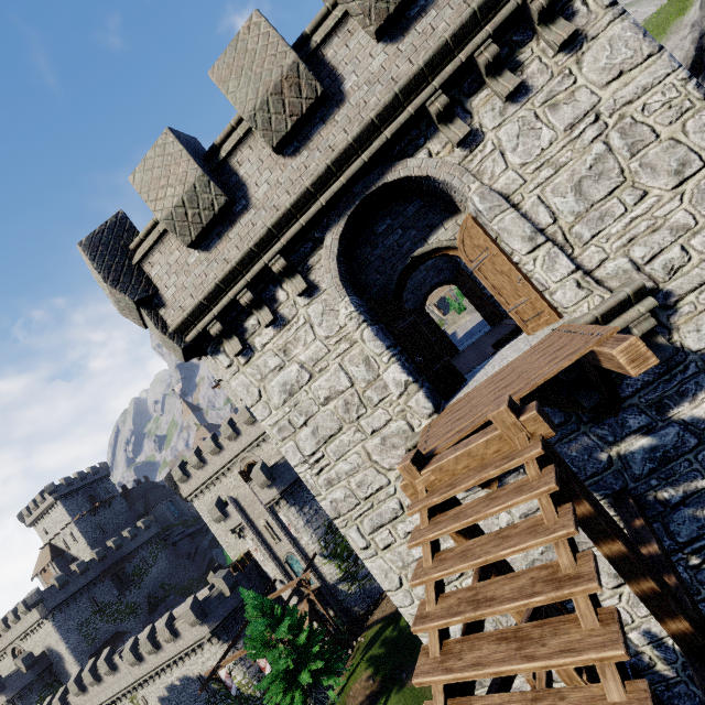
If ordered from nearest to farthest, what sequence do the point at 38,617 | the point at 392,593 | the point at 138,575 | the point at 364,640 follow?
the point at 392,593
the point at 364,640
the point at 38,617
the point at 138,575

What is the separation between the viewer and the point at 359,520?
7496mm

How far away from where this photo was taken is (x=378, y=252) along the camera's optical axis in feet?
26.1

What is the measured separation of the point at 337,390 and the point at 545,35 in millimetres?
7031

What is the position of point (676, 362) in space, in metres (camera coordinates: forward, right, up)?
(5.72, 5.26, -0.17)

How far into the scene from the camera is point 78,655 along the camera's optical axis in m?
49.1

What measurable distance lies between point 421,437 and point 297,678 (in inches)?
958

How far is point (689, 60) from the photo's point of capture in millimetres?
44062

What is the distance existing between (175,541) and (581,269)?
82.6m

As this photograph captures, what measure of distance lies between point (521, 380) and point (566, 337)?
106cm

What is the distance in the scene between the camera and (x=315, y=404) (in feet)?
24.7

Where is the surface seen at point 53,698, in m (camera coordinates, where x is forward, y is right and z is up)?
(41.06, -34.84, -40.36)

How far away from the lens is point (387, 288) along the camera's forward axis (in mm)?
7969

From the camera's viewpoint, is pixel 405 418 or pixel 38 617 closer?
pixel 405 418

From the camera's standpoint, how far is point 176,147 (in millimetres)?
6703

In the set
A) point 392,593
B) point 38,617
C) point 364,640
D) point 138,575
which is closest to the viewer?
point 392,593

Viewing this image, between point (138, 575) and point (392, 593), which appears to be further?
point (138, 575)

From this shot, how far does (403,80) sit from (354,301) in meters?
3.82

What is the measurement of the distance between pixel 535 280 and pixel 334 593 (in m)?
37.7

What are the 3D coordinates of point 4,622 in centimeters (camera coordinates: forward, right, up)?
(5088, -5016, -3903)

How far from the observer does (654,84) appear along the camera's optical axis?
5.46 meters

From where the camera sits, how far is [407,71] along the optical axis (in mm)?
5961

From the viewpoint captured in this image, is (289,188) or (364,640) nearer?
(289,188)
